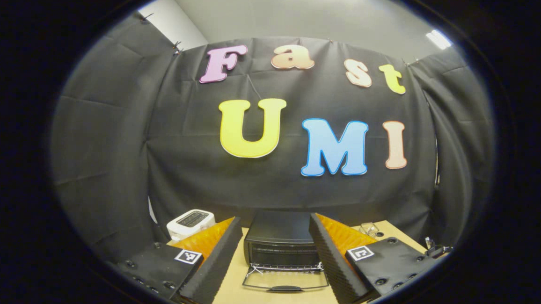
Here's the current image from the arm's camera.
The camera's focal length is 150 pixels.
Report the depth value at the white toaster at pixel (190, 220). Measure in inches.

roughly 20.3 in

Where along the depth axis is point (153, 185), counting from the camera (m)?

roughly 0.727 m

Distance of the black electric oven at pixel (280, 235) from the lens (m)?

roughly 0.420 m

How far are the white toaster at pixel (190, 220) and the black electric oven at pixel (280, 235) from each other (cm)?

roughly 39.1 cm

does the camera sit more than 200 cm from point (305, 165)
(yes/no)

no

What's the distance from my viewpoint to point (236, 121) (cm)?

roughly 76.8 cm

